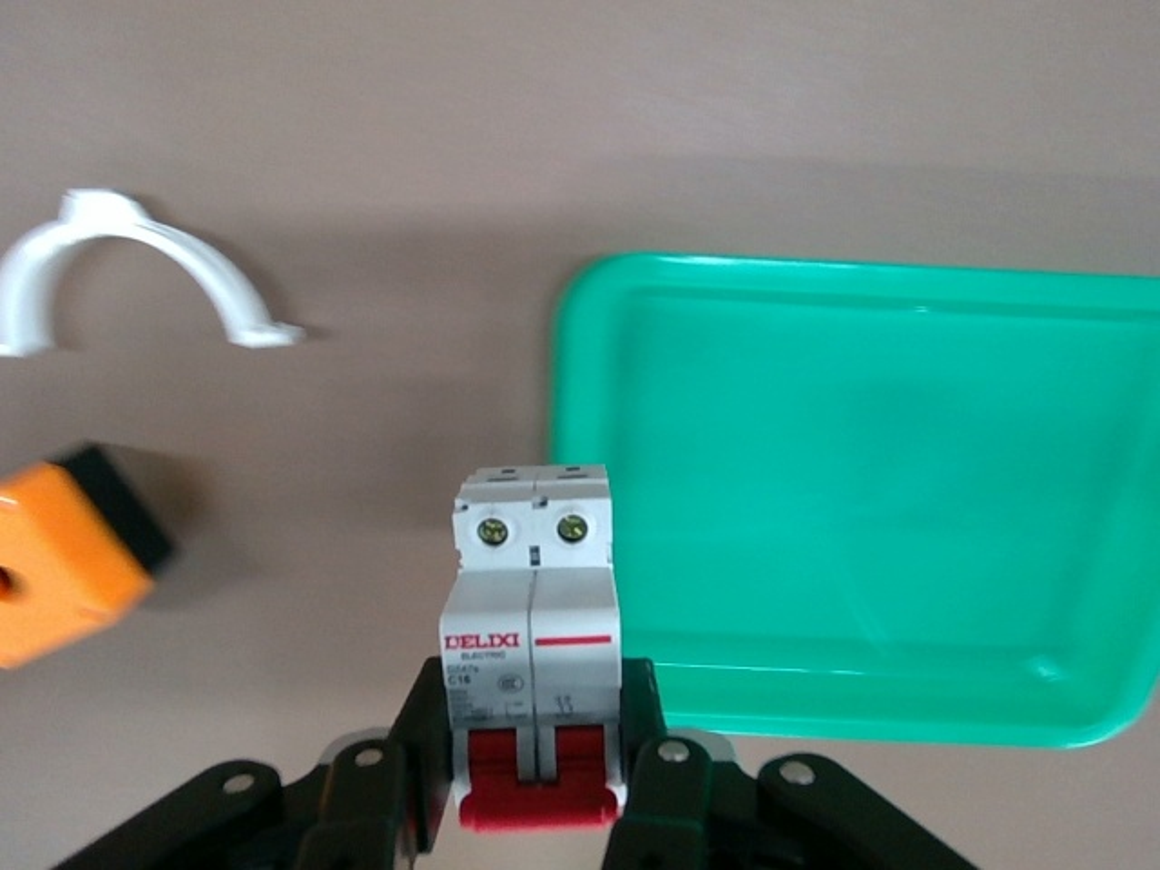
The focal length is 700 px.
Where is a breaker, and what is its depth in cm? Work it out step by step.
Pixel: (530, 626)
Edges: (443, 650), (618, 642)
Size in the image = √((618 - 443)² + (650 - 642)²) = 175 px
Real size ≈ 3.5 cm
Distance = focal length × real size / size in the image = 700 × 3.5 / 175 = 14.0 cm
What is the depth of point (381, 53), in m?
0.302
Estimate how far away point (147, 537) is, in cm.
37.1
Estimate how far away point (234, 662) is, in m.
0.418
